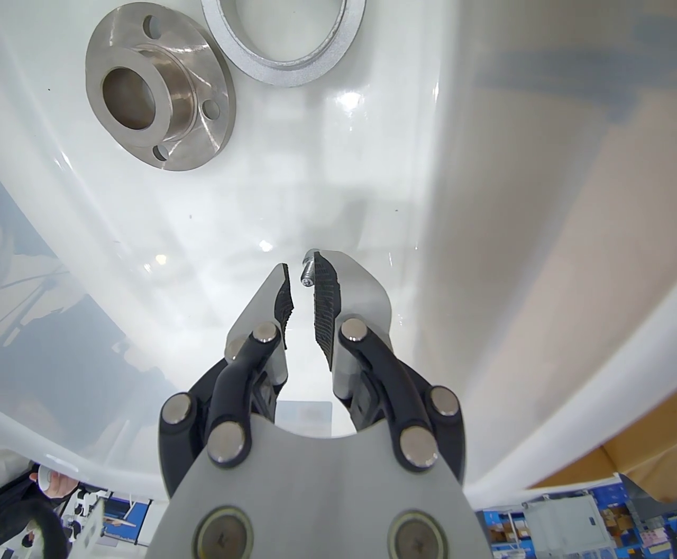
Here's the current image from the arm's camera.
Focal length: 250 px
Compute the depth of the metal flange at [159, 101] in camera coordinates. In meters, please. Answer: 0.078 metres
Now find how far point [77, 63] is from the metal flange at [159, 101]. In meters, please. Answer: 0.056 metres
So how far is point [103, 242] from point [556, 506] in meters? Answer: 6.886 metres
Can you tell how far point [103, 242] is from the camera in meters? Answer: 0.146 metres
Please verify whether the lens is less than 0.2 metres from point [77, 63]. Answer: yes
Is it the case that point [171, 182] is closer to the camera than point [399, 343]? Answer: yes
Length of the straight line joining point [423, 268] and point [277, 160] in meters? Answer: 0.094 metres
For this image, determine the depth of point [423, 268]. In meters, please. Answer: 0.140 metres
